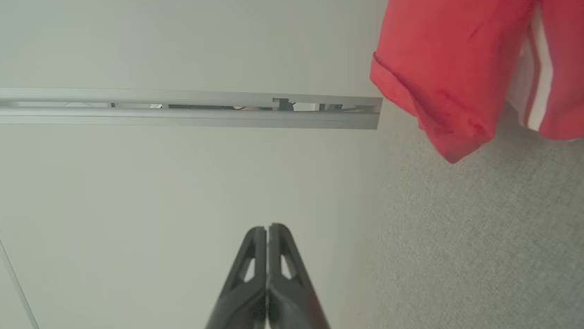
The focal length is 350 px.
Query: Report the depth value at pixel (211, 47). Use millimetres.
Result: 745
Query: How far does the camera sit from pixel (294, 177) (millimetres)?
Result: 853
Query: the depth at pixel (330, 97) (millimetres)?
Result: 796
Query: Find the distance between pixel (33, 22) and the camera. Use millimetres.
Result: 690
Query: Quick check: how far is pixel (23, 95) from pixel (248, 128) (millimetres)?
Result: 501
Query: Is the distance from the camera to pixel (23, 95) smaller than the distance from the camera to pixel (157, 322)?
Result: yes
